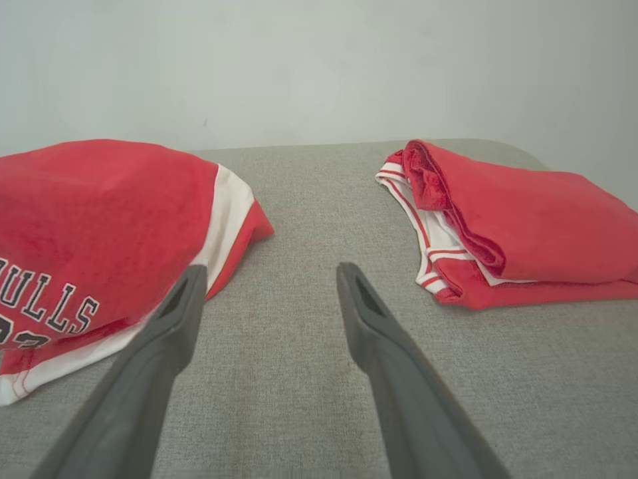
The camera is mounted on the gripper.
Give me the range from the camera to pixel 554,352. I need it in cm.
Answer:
20.3 cm.
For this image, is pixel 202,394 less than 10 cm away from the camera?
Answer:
No.
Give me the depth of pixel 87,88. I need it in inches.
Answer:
20.8 in.
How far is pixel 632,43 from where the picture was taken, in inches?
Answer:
22.4 in.
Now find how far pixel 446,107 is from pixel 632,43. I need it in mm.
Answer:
300 mm.
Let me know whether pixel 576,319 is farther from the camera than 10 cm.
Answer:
Yes.
